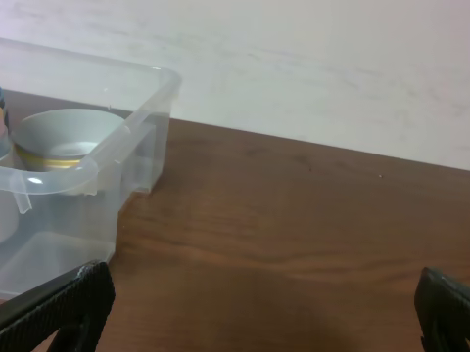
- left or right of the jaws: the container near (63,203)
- Left
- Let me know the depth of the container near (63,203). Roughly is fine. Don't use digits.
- Twenty centimetres
